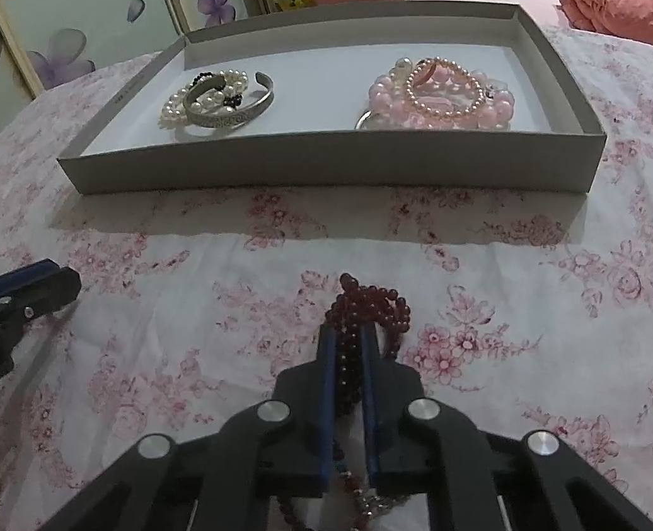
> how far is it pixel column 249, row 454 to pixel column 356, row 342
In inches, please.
2.5
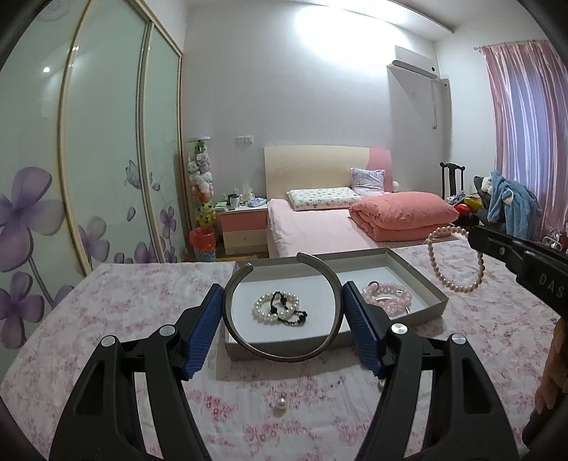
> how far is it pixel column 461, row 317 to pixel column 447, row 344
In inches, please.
12.4
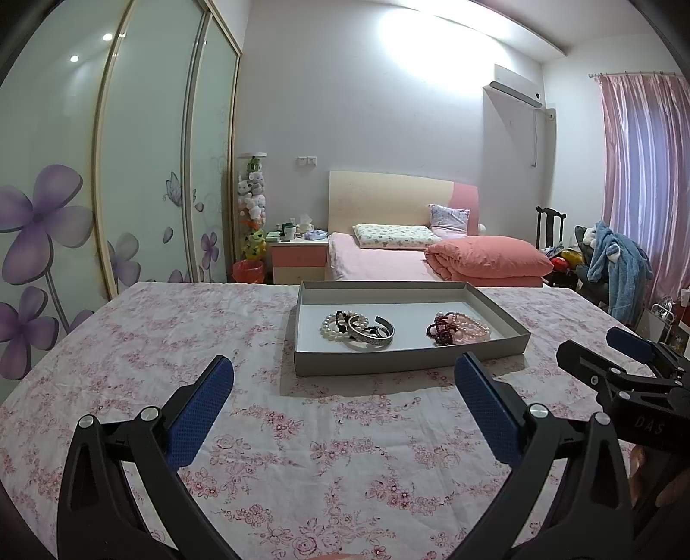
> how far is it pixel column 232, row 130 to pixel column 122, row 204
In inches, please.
61.4
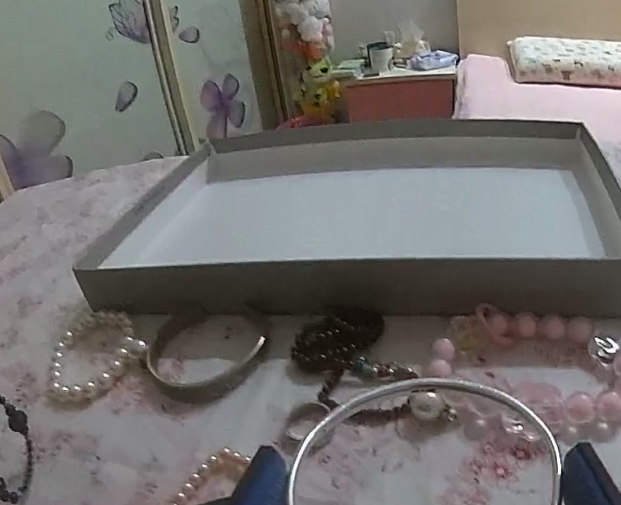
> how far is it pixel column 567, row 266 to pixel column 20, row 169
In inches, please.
48.1
